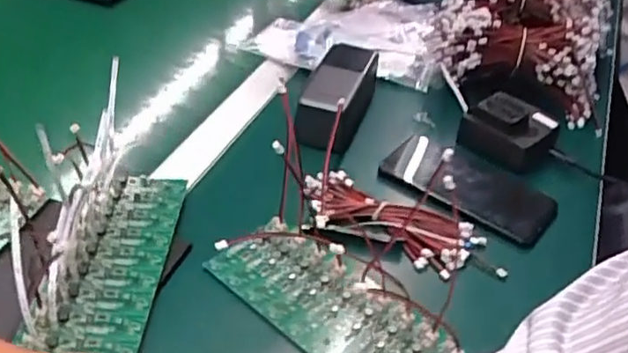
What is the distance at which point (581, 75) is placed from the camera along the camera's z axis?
69.5 cm

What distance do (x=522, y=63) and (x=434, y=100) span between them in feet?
0.327

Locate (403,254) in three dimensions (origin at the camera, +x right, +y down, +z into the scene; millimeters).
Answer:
(72, 63, 525)

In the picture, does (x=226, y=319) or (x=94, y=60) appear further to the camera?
(x=94, y=60)

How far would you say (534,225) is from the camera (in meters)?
0.556

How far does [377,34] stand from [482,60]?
0.491 feet

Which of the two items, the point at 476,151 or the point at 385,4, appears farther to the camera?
the point at 385,4

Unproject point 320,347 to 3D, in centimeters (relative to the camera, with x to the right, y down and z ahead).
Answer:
(0.4, 11.9, 45.3)

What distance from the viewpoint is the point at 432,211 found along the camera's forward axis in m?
0.544

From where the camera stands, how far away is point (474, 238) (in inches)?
21.19

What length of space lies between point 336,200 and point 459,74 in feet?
0.788

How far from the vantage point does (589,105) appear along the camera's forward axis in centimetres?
72.5

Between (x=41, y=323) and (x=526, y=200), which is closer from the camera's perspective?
(x=41, y=323)

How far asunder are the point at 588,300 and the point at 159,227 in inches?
13.17

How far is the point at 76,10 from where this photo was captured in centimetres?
93.4

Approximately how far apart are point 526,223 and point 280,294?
0.224m

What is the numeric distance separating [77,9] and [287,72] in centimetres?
37.6

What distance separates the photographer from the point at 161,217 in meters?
0.532

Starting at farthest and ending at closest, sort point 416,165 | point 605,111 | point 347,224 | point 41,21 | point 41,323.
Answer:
point 41,21, point 605,111, point 416,165, point 347,224, point 41,323

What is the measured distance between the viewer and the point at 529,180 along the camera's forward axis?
60.3 cm

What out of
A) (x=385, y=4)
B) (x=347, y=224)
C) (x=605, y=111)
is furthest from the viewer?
(x=385, y=4)

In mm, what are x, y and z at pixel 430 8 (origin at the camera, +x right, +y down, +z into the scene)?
(147, -213, 835)

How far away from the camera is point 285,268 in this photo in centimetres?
50.2
